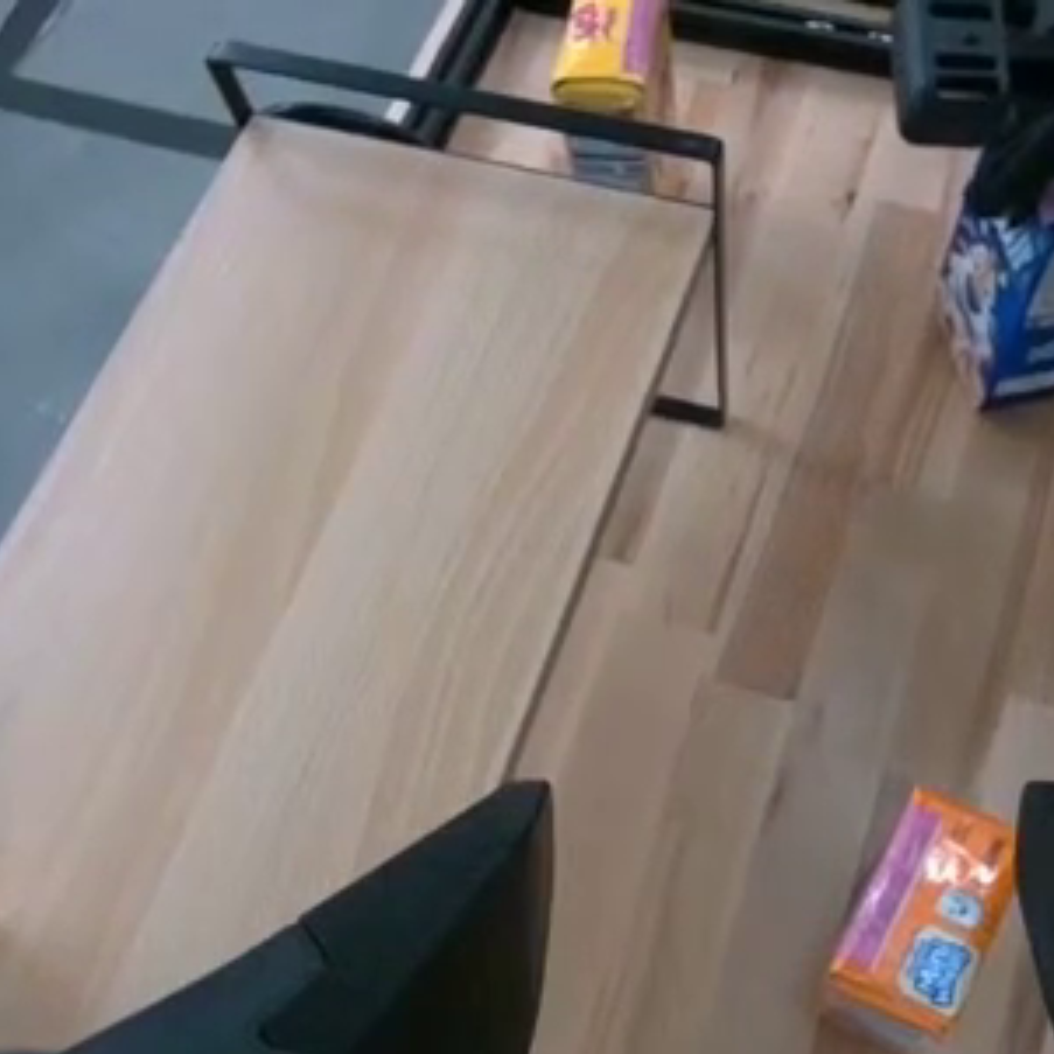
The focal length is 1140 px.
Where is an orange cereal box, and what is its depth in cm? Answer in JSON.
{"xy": [943, 880], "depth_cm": 35.4}
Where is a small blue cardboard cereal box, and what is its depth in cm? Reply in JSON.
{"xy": [1027, 274], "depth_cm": 46.5}
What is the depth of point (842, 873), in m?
0.479
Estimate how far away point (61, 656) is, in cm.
36.7
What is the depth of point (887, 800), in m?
0.490
